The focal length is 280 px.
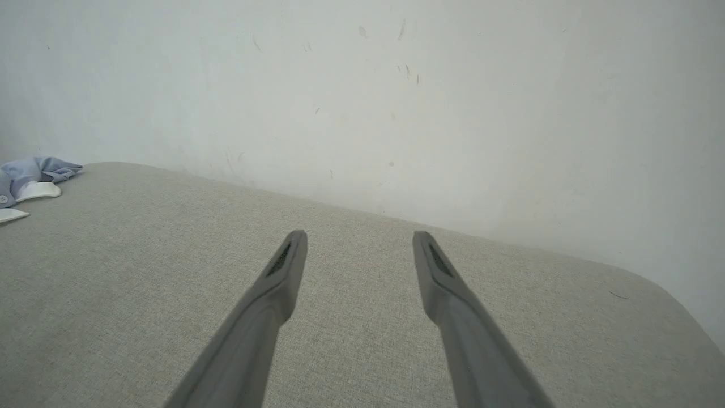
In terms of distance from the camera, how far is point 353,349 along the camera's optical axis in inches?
9.35

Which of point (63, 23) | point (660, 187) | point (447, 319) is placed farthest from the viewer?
point (63, 23)

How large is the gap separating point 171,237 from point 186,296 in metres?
0.112

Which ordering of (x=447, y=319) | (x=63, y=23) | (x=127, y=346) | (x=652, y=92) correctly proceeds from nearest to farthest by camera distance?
(x=447, y=319), (x=127, y=346), (x=652, y=92), (x=63, y=23)

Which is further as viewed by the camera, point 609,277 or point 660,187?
point 660,187

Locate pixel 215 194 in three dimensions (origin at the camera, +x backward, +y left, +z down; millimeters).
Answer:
(-468, 244, -15)

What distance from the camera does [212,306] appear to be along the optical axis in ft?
0.860

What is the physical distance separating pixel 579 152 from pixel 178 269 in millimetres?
579

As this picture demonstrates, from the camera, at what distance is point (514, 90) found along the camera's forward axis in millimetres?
418

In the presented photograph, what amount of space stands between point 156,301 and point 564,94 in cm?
57.3

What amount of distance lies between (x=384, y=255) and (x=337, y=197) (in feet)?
0.948

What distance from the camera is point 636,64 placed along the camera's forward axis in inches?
14.06

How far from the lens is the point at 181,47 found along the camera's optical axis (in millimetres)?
558

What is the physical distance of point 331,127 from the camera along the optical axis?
0.542 m

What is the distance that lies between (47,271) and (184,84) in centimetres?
46.2

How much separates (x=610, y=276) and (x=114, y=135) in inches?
44.61

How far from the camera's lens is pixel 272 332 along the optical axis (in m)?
0.074

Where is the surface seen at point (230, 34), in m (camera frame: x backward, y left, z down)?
(-0.513, 0.243, -0.316)

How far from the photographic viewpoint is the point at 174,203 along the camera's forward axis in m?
0.424

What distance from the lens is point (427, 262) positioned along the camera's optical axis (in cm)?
9.1

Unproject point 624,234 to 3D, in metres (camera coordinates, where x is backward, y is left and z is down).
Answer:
(-0.473, -0.462, 0.055)

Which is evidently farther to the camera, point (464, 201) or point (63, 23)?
point (63, 23)

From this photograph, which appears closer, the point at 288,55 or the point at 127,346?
the point at 127,346
